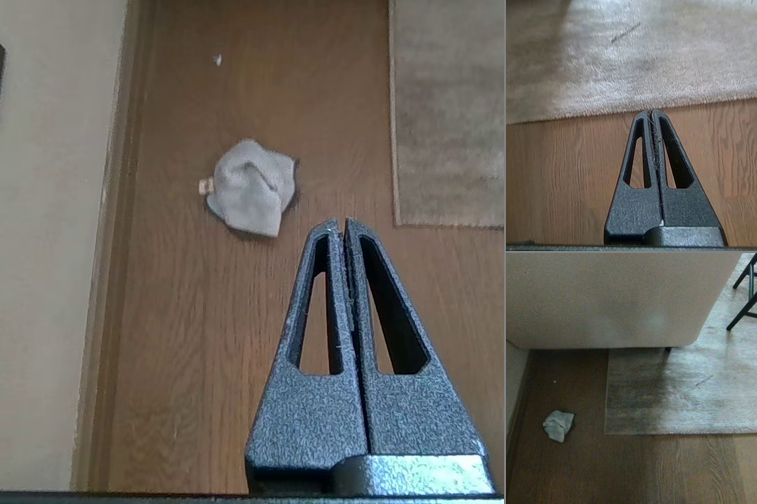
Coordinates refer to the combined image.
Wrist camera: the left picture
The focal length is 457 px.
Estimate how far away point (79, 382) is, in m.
0.57
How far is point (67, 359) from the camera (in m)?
0.54
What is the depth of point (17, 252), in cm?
43.1
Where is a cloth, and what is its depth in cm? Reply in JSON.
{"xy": [252, 184], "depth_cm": 64.7}
